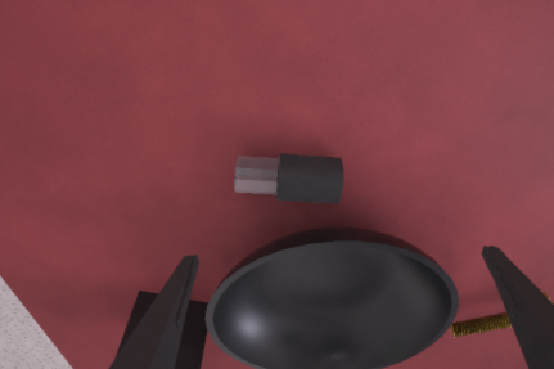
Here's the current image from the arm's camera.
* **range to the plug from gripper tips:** 3 cm
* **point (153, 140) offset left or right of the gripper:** left: 7 cm
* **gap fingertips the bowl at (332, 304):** 8 cm
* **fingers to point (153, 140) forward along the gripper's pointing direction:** 3 cm
